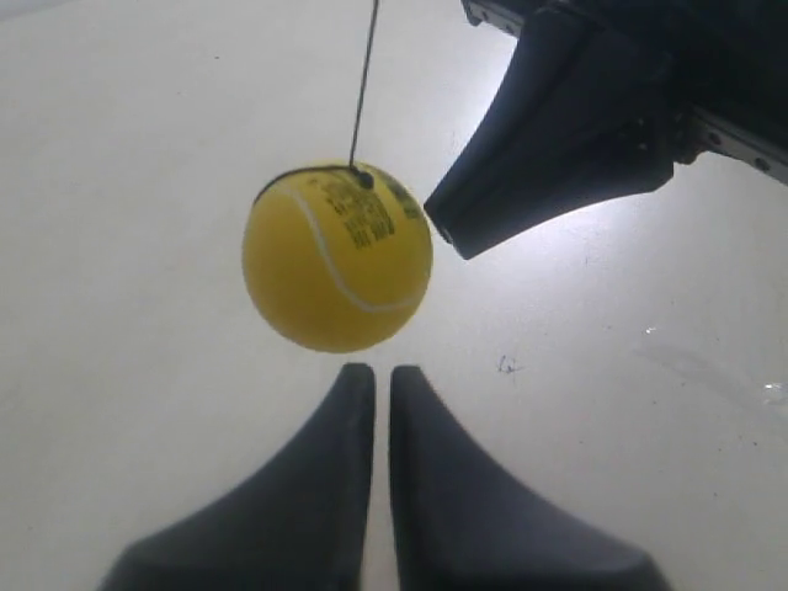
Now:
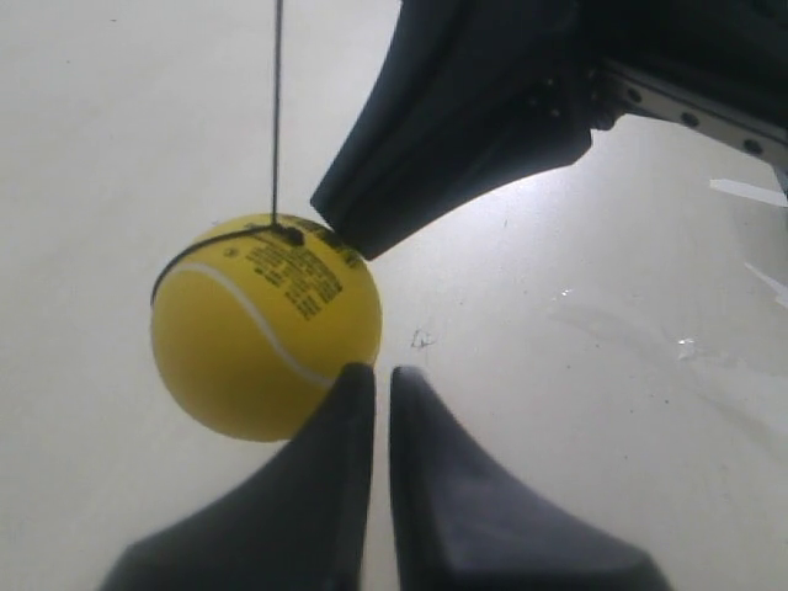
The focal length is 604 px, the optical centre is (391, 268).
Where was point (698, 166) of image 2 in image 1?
[780, 216]
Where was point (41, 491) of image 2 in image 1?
[164, 475]
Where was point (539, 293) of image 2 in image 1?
[623, 329]
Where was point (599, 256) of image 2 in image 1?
[681, 298]
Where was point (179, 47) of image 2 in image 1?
[277, 81]
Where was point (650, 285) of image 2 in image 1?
[735, 329]
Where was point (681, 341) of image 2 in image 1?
[768, 386]
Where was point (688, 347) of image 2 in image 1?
[775, 392]
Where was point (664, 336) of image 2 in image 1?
[750, 380]
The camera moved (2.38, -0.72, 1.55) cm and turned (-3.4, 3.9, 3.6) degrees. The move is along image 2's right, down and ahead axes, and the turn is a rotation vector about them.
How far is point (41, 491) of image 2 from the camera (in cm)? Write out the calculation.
In image 1: (164, 475)
Lens distortion: small
With the camera's turn undone = (164, 475) rotated by (3.4, -3.9, -3.6) degrees = (133, 456)
Parallax in x = 133 - 41 = 92 px
Pixels from centre = 133 - 391 = -258 px
Depth = (focal length * move right - pixels from centre * move ahead) / parallax = (604 * 2.38 - (-258) * 1.55) / 92 = (1437.52 - (-399.9)) / 92 = 1837.42 / 92 = 20.0 cm
